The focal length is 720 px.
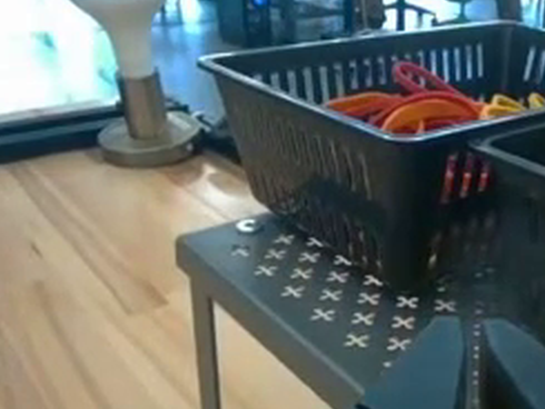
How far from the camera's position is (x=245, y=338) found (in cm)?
42.7

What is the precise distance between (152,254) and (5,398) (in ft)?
0.53

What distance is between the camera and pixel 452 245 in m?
0.20

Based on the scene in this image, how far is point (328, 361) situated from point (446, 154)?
2.36 inches

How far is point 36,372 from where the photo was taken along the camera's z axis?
0.41 meters

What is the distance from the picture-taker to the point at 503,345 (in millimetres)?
91

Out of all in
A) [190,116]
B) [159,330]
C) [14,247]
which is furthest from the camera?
[190,116]

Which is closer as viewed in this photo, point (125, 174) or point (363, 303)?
point (363, 303)

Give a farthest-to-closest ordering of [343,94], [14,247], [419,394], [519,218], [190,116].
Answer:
[190,116] > [14,247] > [343,94] > [519,218] > [419,394]

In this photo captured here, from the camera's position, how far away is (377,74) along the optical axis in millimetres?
291

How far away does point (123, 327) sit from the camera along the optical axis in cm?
44.6

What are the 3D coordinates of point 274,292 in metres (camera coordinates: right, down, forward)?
(0.001, 0.025, 0.207)

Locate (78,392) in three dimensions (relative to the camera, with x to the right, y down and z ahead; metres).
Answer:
(-0.097, 0.097, 0.393)

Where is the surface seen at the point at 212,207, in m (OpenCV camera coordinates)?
(-0.046, 0.003, 0.602)

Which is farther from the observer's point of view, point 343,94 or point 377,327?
point 343,94

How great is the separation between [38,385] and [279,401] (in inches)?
4.96

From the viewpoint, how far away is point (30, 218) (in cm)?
59.7

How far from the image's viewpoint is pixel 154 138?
2.365 ft

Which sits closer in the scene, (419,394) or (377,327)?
(419,394)

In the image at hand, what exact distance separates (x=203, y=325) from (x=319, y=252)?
2.13 inches

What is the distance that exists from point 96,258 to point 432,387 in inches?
18.58

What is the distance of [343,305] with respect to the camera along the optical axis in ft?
0.65

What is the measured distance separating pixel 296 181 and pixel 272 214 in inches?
1.17
